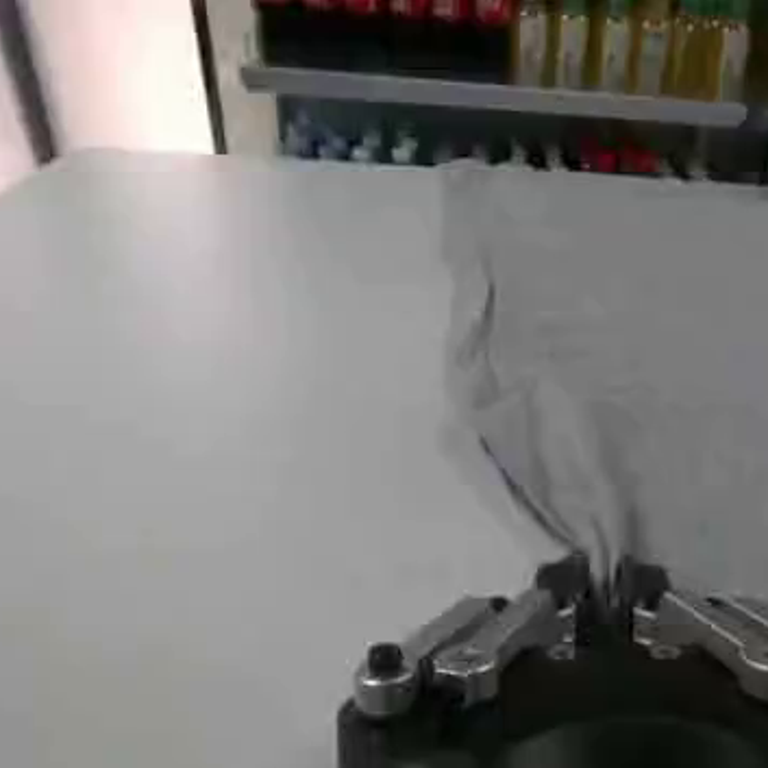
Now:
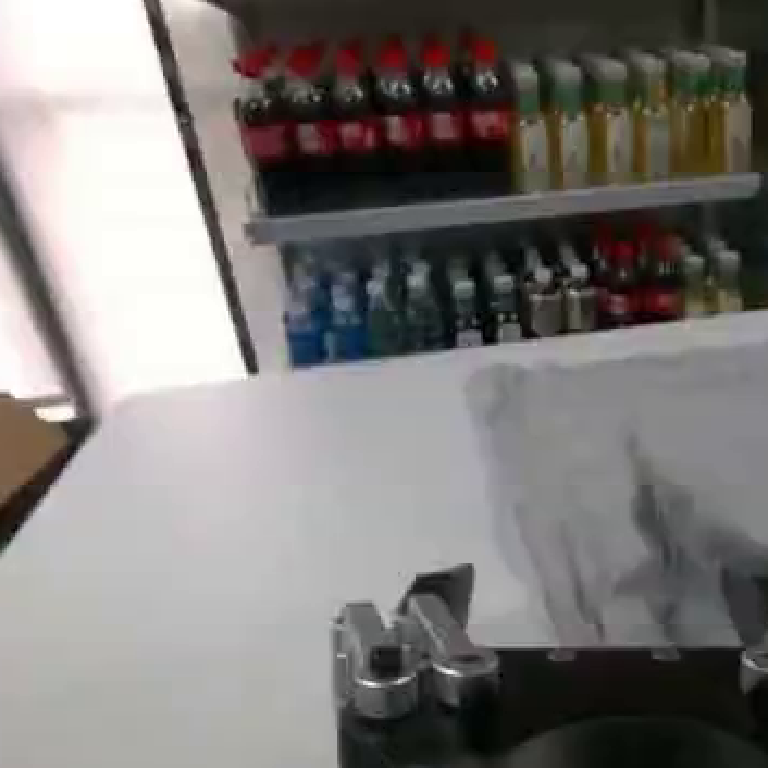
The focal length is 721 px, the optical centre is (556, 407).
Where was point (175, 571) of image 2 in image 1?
[88, 258]
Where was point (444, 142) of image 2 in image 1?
[445, 18]
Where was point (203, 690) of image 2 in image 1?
[87, 323]
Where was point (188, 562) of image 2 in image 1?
[101, 255]
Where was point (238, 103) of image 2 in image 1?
out of view
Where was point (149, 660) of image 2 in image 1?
[50, 302]
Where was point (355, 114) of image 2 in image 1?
out of view
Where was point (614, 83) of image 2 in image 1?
out of view
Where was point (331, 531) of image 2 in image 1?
[227, 255]
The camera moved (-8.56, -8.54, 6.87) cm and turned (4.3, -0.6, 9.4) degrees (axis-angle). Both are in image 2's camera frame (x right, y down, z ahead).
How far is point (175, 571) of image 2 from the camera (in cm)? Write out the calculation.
Same point in image 1: (88, 258)
Lens distortion: small
Corrected for the turn = (88, 258) rotated by (-4.3, 0.6, -9.4) degrees = (89, 390)
Shift in y = 390 - 571 = -181 px
Pixels from centre = 390 - 407 = -17 px
Depth = (focal length × move down - pixels from centre × move ahead) / shift = (721 × (-8.54) - (-17) × 6.87) / (-181) = (-6157.34 - (-116.79)) / (-181) = -6040.55 / (-181) = 33.4 cm
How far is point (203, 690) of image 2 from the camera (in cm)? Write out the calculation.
Same point in image 1: (87, 323)
Lens distortion: small
Corrected for the turn = (87, 323) rotated by (-4.3, 0.6, -9.4) degrees = (96, 454)
Shift in y = 454 - 690 = -236 px
Pixels from centre = 454 - 407 = 47 px
Depth = (focal length × move down - pixels from centre × move ahead) / shift = (721 × (-8.54) - 47 × 6.87) / (-236) = (-6157.34 - 322.89) / (-236) = -6480.23 / (-236) = 27.5 cm
